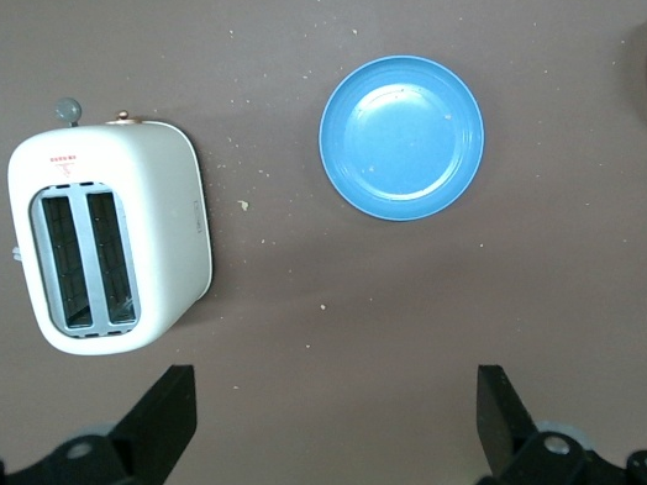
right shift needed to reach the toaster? Nope
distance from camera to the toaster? Approximately 46.3 centimetres
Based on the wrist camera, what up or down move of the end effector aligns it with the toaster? Up 2.8 centimetres
